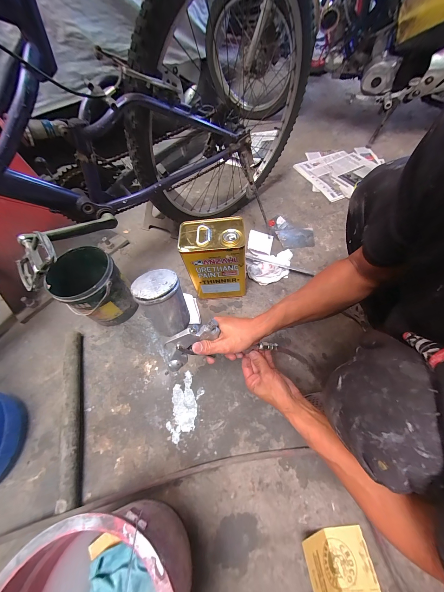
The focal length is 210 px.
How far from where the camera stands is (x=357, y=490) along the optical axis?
0.28 meters

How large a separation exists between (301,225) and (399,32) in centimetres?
77.2

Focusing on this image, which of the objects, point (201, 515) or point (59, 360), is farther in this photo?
point (59, 360)

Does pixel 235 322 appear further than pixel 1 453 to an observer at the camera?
No

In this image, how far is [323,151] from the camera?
1.09 meters

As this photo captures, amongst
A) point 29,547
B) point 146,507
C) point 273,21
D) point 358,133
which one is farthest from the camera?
point 358,133

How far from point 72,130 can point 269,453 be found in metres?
0.80

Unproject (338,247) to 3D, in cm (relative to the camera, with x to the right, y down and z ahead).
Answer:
(43.2, -18.1, 77.6)

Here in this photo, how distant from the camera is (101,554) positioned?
331 millimetres

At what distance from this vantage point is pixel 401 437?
17.7 cm

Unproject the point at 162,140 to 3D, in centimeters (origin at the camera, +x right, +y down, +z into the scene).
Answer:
(-16.1, -41.9, 56.3)

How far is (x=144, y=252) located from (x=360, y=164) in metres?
1.08

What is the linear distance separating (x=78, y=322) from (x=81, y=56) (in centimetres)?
128.1

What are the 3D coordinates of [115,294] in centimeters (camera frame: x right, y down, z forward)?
(-30.8, -0.5, 60.3)

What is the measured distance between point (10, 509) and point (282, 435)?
0.66 m

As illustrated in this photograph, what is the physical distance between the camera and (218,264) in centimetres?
55.2

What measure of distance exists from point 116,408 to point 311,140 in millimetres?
1535

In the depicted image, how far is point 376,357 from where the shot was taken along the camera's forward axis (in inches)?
8.27

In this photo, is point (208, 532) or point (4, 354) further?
point (4, 354)

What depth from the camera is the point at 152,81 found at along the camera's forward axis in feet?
1.28

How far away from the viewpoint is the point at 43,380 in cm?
62.5

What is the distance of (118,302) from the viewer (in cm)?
62.7

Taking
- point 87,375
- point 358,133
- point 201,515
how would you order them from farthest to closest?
point 358,133
point 87,375
point 201,515
